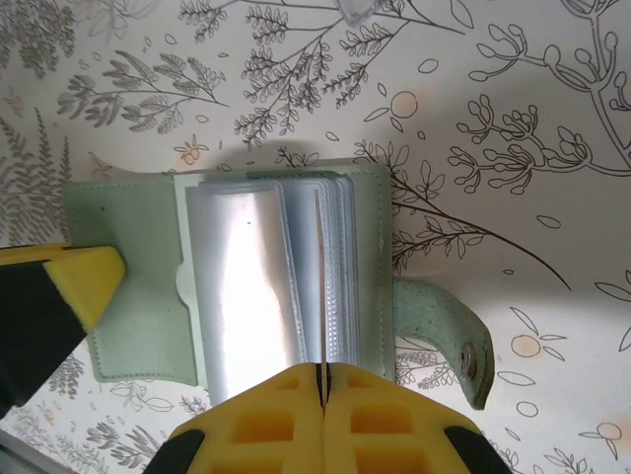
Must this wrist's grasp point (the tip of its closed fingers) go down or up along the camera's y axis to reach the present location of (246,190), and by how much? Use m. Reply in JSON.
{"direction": "up", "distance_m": 0.052}

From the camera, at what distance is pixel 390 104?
13.1 centimetres

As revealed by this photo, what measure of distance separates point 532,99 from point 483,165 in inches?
0.91

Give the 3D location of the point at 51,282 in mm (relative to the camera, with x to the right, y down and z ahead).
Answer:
(-107, 19, 153)

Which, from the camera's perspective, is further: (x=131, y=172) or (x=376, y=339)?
(x=131, y=172)

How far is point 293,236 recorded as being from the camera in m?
0.14

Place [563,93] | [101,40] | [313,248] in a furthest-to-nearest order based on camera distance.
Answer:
[101,40]
[313,248]
[563,93]

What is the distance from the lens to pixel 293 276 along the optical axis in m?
0.14

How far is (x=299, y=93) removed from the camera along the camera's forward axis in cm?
14.4

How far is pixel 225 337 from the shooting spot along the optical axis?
0.15m

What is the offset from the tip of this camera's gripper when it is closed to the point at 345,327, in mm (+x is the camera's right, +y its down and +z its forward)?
(9, -3, 47)

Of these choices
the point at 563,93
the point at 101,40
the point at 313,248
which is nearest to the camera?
the point at 563,93

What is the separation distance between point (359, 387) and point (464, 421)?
0.071 feet

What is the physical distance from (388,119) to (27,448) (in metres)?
0.35

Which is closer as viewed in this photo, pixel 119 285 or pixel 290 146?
pixel 290 146

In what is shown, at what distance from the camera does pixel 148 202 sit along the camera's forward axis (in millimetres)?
183

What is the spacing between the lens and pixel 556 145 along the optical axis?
11.3 centimetres

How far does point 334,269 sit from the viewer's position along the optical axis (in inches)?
5.44

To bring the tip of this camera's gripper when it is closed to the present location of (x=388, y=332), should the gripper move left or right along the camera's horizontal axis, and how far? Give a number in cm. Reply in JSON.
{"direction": "right", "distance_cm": 2.5}

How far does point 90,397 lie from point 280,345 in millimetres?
171

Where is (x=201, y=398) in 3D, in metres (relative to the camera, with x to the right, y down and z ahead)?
(-0.060, 0.083, 0.196)

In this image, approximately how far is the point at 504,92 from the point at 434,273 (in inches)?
2.43

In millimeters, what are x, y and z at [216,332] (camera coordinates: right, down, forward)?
(-40, 37, 150)

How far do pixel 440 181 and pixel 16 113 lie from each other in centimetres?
23.9

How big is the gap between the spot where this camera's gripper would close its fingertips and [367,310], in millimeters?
53

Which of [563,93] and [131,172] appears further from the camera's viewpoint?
[131,172]

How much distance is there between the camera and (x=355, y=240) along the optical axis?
139 millimetres
